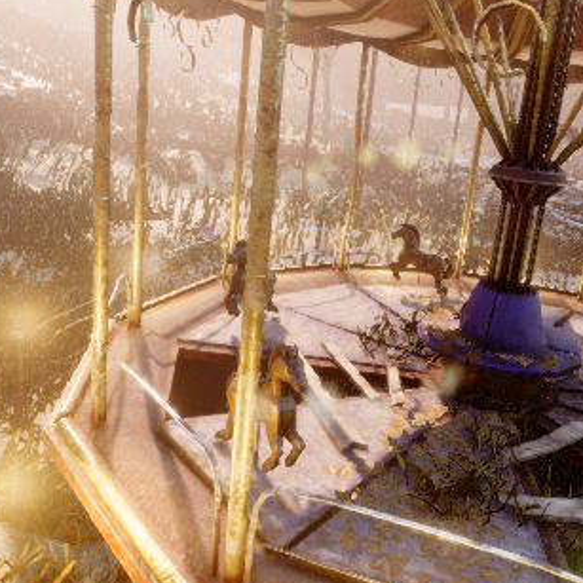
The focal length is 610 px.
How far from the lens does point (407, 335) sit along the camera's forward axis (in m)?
6.91

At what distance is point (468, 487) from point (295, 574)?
1.43 meters

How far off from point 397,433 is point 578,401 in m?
2.12

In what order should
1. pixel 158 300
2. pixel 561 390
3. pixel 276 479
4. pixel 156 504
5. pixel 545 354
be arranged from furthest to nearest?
pixel 158 300, pixel 561 390, pixel 545 354, pixel 276 479, pixel 156 504

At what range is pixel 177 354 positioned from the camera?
20.7 ft

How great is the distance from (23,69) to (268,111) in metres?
36.3

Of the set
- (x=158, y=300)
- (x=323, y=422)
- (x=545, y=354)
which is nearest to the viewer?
(x=323, y=422)

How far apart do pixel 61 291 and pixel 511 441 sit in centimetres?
887

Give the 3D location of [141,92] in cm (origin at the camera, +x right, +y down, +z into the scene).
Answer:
(-136, -187, 583)

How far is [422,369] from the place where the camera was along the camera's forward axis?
20.6 ft

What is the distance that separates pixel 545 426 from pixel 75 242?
9551 millimetres

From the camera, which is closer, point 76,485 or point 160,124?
point 76,485

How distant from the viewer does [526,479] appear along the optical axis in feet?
14.7

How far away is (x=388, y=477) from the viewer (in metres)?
4.34

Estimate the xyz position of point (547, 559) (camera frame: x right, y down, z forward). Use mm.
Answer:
(1617, 1671, 3702)

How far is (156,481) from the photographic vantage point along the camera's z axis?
4094 millimetres

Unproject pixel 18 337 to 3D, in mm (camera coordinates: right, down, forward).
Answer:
(-2918, 477, 7131)

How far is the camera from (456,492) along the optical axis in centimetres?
425

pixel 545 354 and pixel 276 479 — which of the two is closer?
pixel 276 479

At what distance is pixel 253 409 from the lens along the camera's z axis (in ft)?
9.72

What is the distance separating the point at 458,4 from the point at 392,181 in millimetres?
22379

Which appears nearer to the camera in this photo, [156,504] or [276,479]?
[156,504]

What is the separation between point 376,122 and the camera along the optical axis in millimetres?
62761
